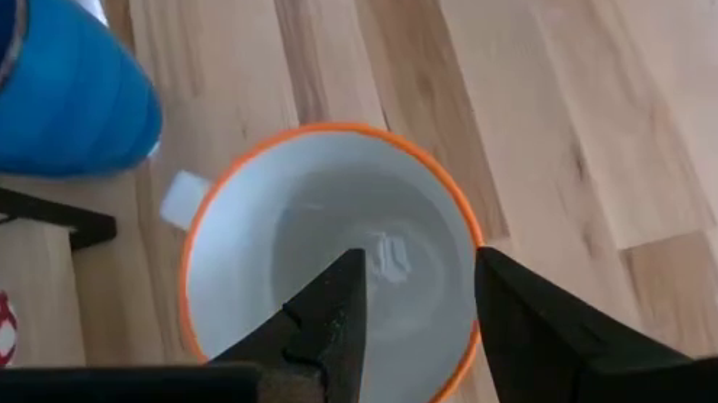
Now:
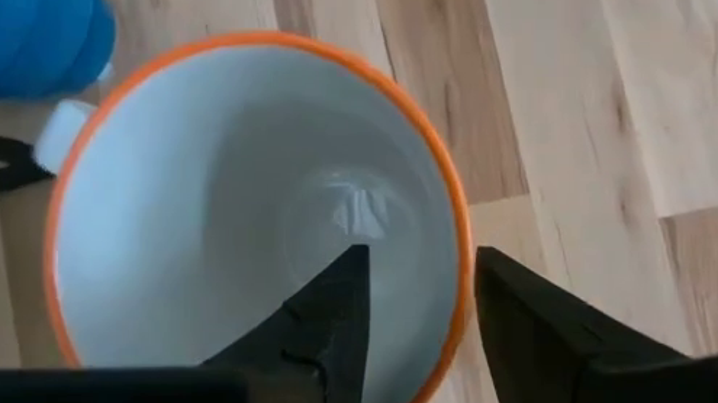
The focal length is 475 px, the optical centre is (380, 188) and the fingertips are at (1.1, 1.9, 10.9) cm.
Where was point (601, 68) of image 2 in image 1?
[561, 133]
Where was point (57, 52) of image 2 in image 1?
[123, 138]
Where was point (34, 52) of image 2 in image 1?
[107, 140]
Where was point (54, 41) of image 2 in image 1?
[122, 130]
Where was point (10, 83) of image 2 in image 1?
[87, 165]
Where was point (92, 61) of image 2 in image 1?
[146, 142]
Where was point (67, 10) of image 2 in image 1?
[131, 105]
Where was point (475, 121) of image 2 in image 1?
[461, 177]
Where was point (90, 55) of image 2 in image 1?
[146, 138]
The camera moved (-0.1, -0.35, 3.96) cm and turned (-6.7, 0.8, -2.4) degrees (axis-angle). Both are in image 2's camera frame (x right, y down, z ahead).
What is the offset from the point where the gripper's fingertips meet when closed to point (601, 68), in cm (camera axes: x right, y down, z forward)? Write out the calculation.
In image 1: (561, 133)
Lens distortion: small
With the camera's turn undone = (561, 133) rotated by (6.7, -0.8, 2.4) degrees = (560, 84)
Parallax in x = 560 - 601 = -41 px
Pixels from centre = 560 - 380 = 180 px
Depth = (focal length · move right - pixels from centre · move ahead) / parallax = (475 · (-0.1) - 180 · 3.96) / (-41) = (-47.5 - 712.8) / (-41) = -760.3 / (-41) = 18.5 cm
Right of the camera = (x - centre x) · depth / focal length = (601 - 380) · 18.5 / 475 = 8.6 cm
Down from the camera = (y - centre y) · depth / focal length = (68 - 188) · 18.5 / 475 = -4.7 cm
Offset = (right, down, depth) - fingertips = (8.6, -4.7, 18.5) - (1.1, 1.9, 10.9) = (7.5, -6.6, 7.6) cm
If I closed now, would that point be between the fingertips? no
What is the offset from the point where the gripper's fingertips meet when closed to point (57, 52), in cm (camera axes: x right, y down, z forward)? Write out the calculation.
In image 1: (123, 138)
Lens distortion: small
With the camera's turn undone = (123, 138) rotated by (6.7, -0.8, 2.4) degrees = (112, 69)
Parallax in x = 112 - 57 = 55 px
Pixels from centre = 112 - 380 = -268 px
Depth = (focal length · move right - pixels from centre · move ahead) / parallax = (475 · (-0.1) - (-268) · 3.96) / 55 = (-47.5 - (-1061.28)) / 55 = 1013.78 / 55 = 18.4 cm
Right of the camera ≈ -12.7 cm
Down from the camera ≈ -5.3 cm
Offset = (right, down, depth) - fingertips = (-12.7, -5.3, 18.4) - (1.1, 1.9, 10.9) = (-13.8, -7.2, 7.5) cm
If I closed now, would that point be between the fingertips? no
